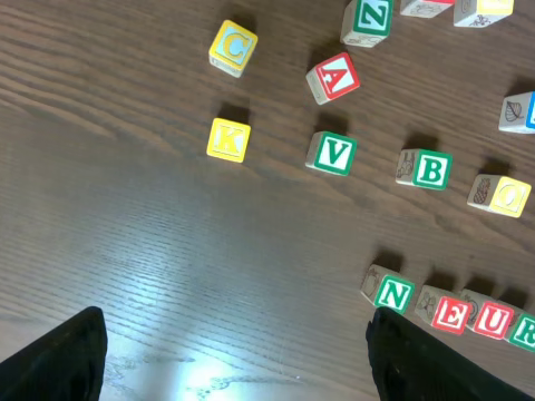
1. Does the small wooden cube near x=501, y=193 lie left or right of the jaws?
Right
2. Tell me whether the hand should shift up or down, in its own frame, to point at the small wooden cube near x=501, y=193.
Down
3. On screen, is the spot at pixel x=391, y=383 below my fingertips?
Yes
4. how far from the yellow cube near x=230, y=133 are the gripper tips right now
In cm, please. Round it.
21 cm
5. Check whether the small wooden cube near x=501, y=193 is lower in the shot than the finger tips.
No
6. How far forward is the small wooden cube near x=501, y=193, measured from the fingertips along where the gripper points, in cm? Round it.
21 cm
